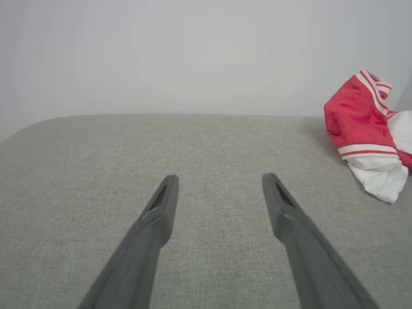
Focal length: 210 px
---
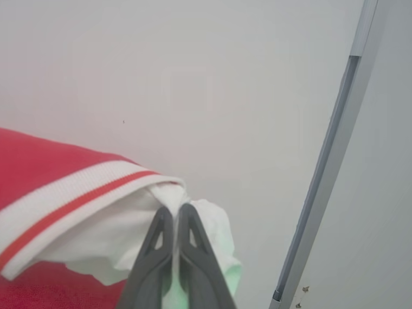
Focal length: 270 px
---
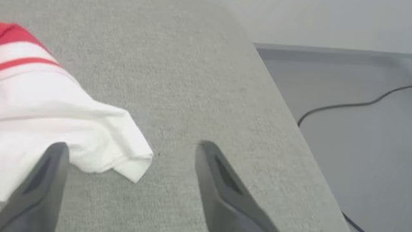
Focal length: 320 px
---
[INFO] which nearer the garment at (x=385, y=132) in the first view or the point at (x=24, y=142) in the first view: garment at (x=385, y=132) in the first view
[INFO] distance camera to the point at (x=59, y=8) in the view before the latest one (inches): 8.4
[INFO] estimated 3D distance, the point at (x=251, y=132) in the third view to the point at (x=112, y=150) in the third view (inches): 4.9
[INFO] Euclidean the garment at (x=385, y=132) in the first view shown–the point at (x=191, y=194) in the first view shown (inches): 11.0
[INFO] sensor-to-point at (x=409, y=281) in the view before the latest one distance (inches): 18.9
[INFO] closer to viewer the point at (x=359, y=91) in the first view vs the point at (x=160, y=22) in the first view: point at (x=359, y=91) in the first view
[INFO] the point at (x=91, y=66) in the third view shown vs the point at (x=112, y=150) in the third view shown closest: point at (x=112, y=150) in the third view shown
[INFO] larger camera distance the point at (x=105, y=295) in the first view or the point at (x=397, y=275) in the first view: point at (x=397, y=275) in the first view
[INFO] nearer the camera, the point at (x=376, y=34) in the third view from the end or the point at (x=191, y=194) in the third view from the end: point at (x=191, y=194) in the third view from the end
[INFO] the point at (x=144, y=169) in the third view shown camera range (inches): 7.8
